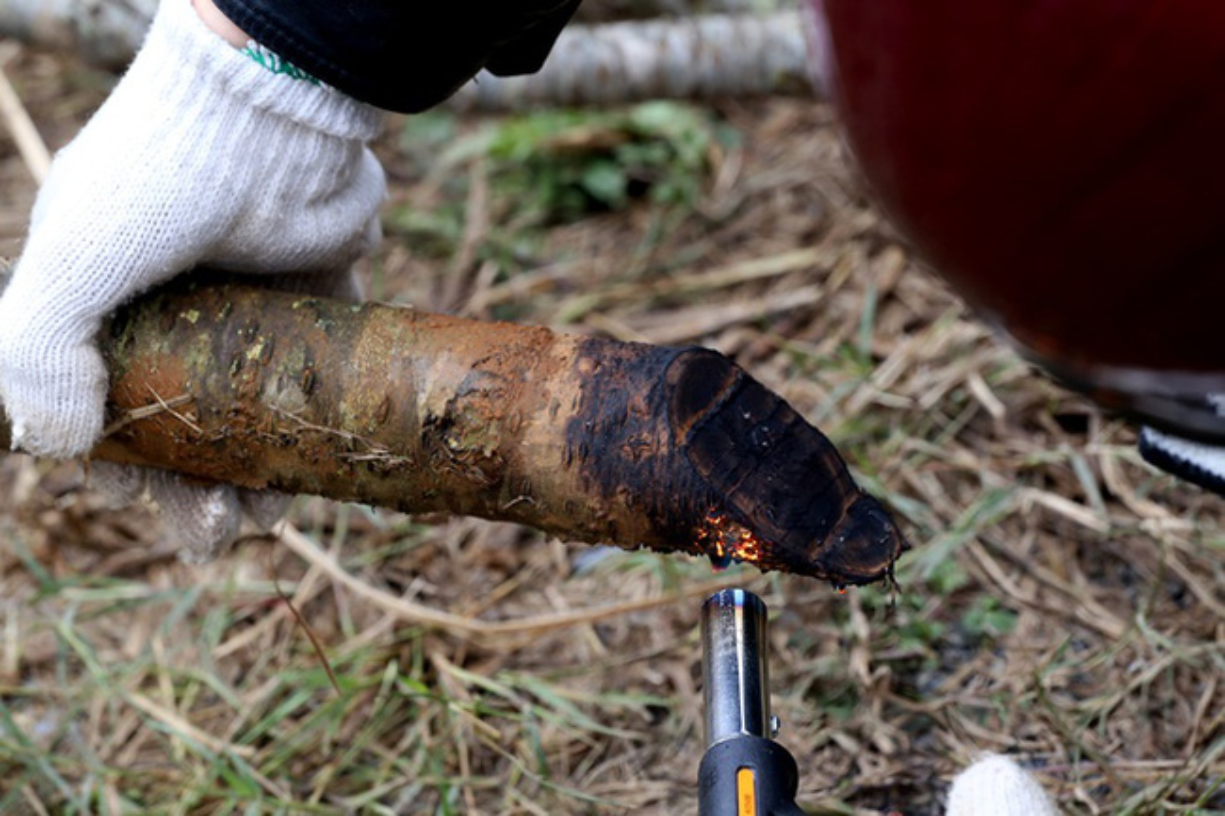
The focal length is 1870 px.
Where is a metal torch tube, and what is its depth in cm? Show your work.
Position in the image: (735, 666)
Edges: (732, 590), (737, 735)
Size in pixels = √((737 − 732)² + (735 − 590)²) = 145 px
Real size ≈ 6.1 cm
Distance = focal length × real size ÷ size in pixels = 1870 × 6.1 ÷ 145 = 78.7 cm
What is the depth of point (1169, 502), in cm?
102.0
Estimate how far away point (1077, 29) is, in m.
0.616
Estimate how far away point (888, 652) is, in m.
0.960
